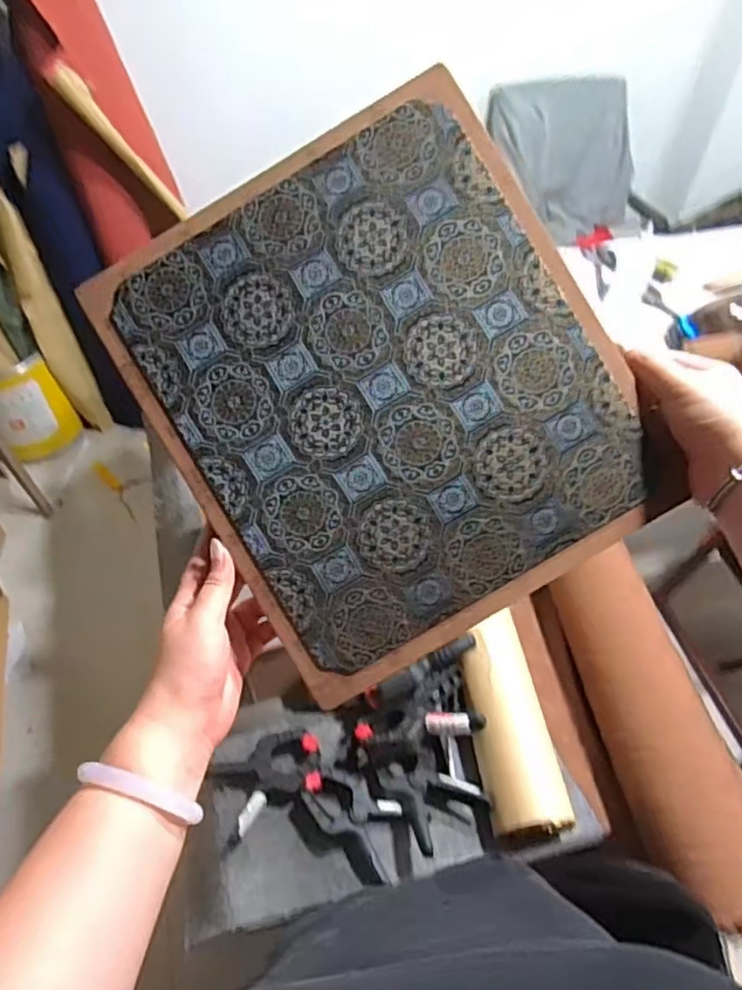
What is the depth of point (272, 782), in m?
0.85
